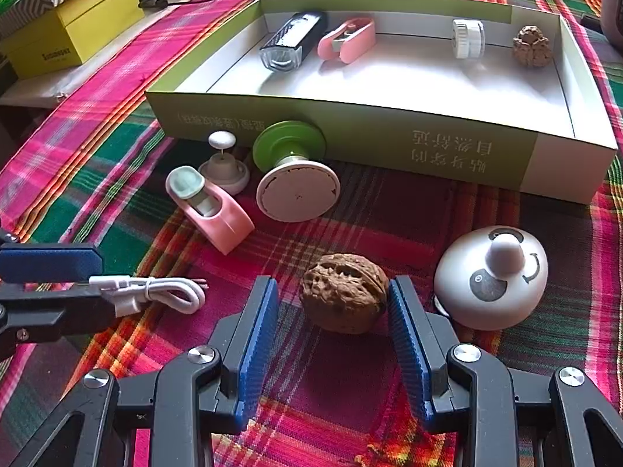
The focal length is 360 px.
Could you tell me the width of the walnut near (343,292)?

Best guess: 0.028 m.

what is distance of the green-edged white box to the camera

Approximately 0.132 m.

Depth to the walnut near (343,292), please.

Roughly 0.109 m.

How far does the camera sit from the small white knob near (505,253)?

Roughly 0.103 m from the viewpoint.

